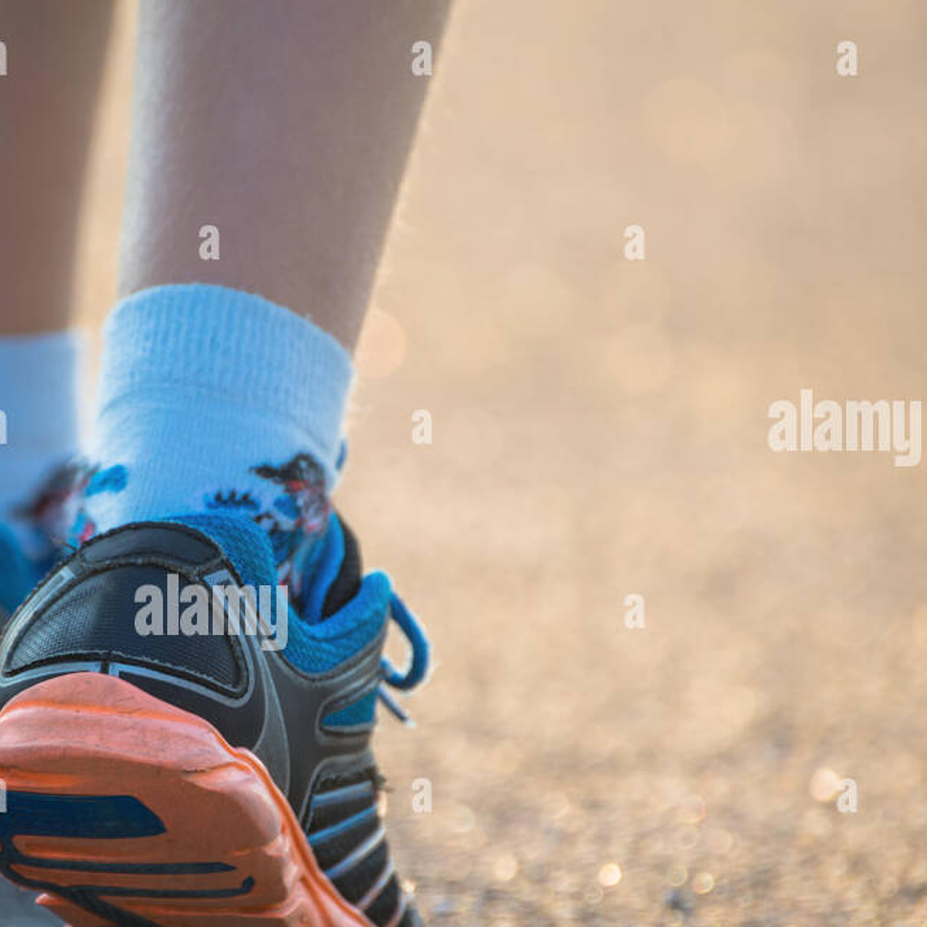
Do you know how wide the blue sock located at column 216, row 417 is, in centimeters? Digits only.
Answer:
7
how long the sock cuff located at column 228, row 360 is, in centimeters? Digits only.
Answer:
7
